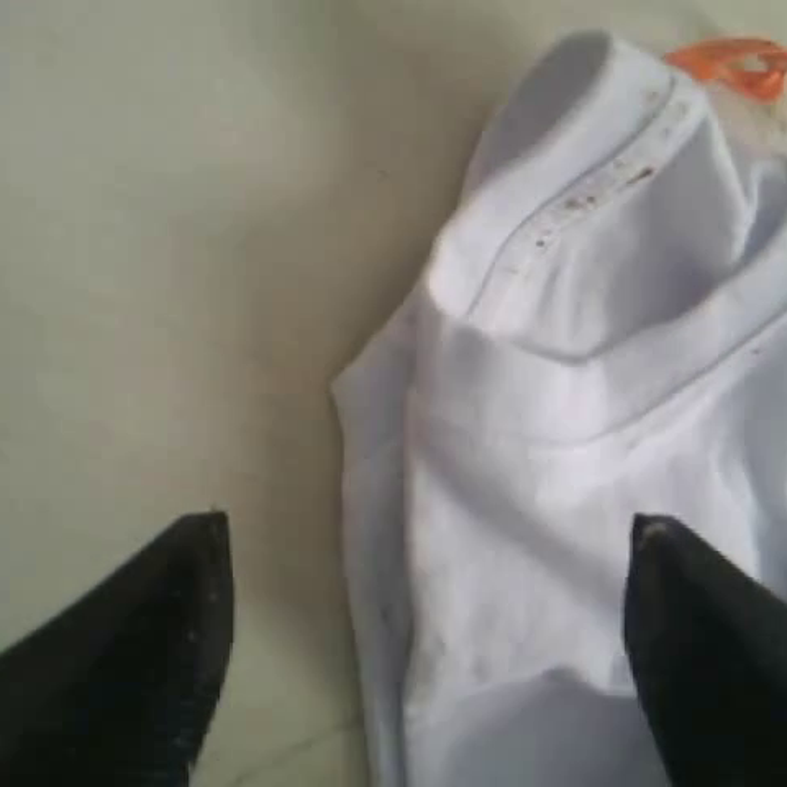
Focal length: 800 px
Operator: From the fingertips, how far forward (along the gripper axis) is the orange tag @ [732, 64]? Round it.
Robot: 12 centimetres
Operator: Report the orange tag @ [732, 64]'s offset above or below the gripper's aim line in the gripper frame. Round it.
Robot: 7 centimetres up
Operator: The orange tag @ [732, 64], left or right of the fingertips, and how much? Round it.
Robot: 8 centimetres to the right
